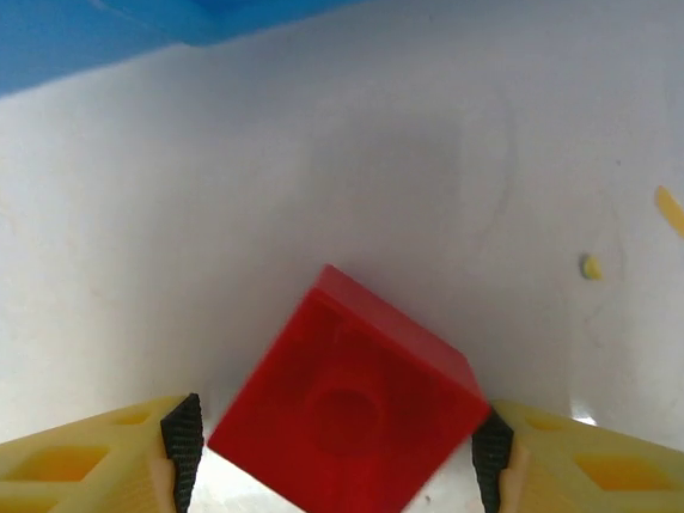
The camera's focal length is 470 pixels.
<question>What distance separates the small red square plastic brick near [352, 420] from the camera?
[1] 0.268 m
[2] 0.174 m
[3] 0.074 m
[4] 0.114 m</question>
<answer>3</answer>
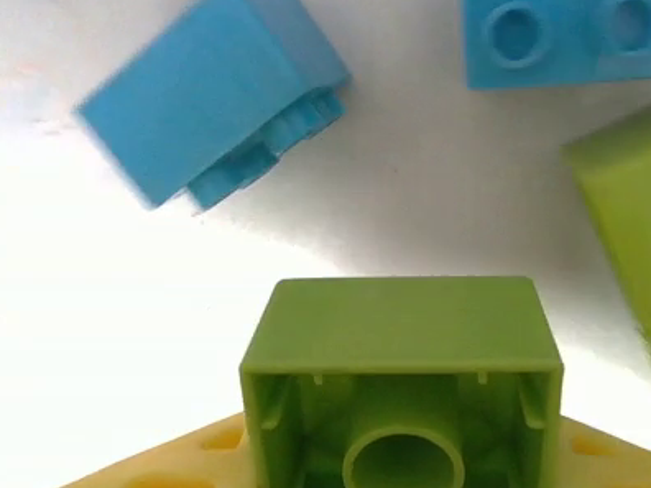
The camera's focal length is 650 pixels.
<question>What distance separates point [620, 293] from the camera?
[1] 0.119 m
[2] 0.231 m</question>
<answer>1</answer>
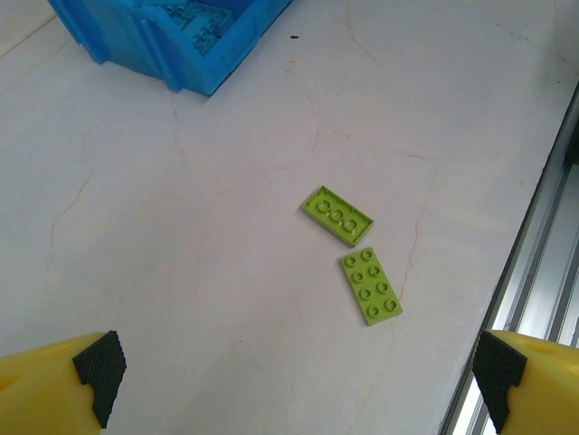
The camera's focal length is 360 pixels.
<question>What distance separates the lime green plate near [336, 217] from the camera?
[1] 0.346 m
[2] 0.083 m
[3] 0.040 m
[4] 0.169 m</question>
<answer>1</answer>
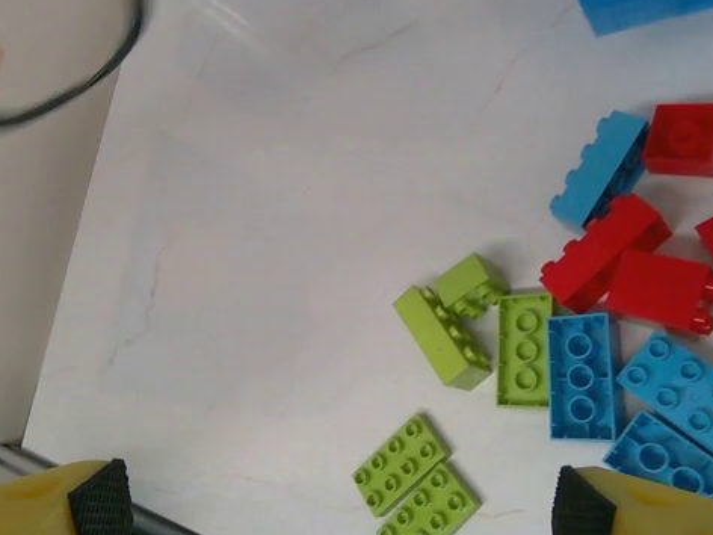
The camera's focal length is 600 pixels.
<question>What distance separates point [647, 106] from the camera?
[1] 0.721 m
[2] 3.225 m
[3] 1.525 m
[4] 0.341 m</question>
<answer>4</answer>
